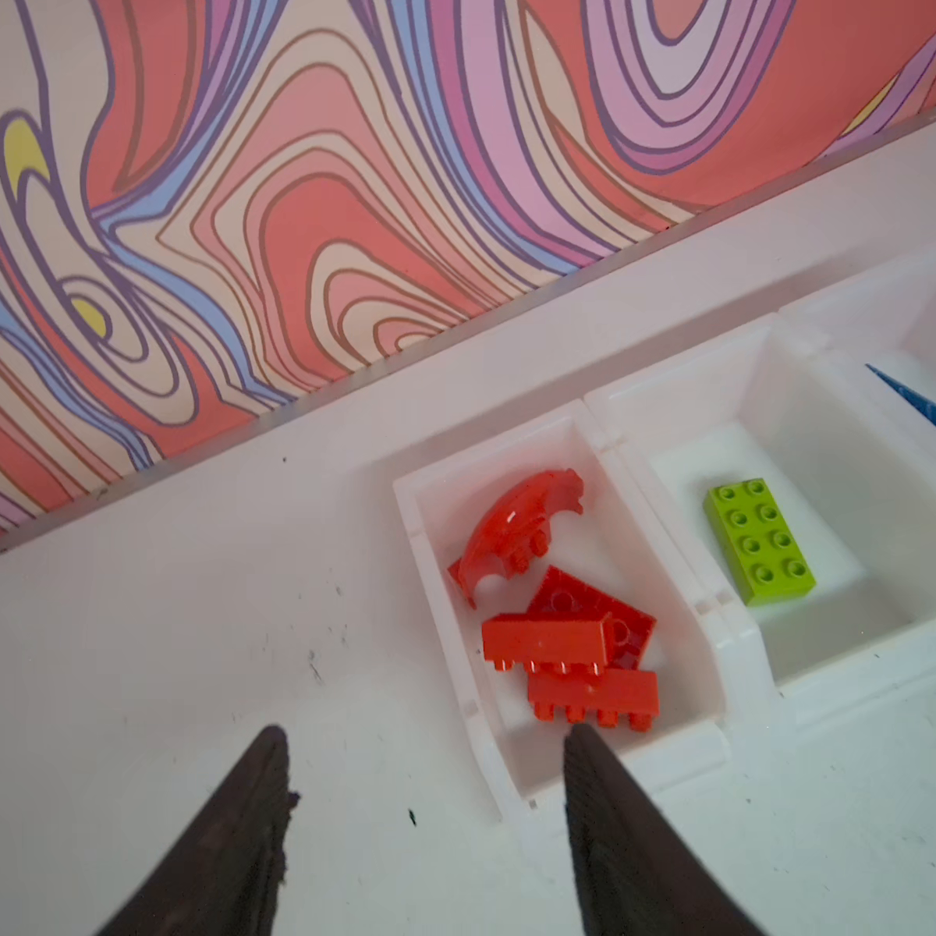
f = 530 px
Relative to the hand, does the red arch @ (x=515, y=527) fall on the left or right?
Right
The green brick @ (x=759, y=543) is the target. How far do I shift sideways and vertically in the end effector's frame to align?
Right 18.8 centimeters; down 8.2 centimeters
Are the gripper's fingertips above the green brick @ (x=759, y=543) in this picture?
No
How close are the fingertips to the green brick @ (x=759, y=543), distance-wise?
27.1 centimeters
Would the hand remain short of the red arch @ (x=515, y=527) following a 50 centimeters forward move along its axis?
No
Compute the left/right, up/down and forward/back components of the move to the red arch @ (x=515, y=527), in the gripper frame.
Right 5.5 centimeters; down 8.2 centimeters; forward 19.4 centimeters
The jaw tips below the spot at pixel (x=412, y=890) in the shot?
No
